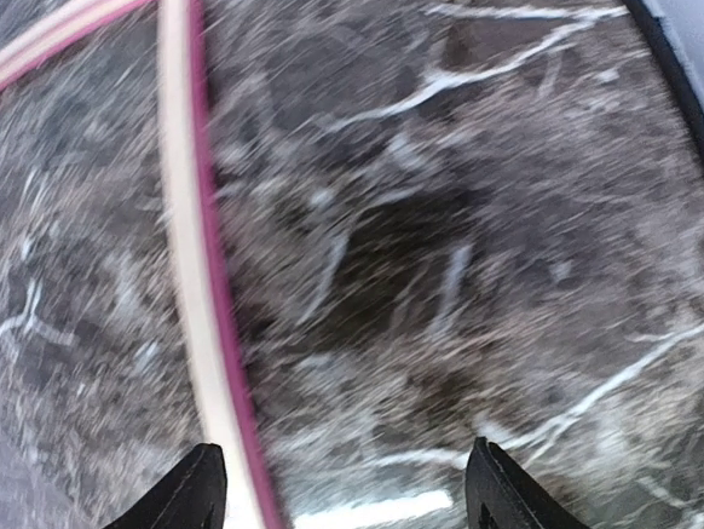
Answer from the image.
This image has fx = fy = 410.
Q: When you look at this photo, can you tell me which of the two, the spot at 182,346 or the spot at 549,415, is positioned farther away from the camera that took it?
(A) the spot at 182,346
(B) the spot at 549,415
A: A
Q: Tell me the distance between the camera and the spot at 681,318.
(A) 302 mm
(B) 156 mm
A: B
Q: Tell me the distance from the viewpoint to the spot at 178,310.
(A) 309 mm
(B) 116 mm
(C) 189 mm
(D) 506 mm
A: C
